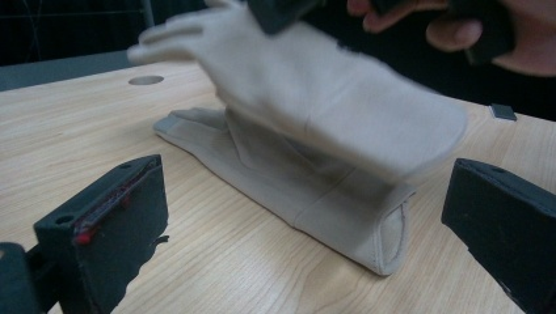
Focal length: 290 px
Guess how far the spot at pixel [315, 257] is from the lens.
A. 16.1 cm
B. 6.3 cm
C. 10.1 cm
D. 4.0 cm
A
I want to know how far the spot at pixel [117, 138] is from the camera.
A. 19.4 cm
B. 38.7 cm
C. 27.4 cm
C
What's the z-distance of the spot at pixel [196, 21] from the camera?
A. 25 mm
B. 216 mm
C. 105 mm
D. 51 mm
B
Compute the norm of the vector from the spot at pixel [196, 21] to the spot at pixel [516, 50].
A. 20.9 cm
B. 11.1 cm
A
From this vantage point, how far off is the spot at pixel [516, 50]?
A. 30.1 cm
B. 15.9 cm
B
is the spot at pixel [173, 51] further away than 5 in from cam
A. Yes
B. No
A
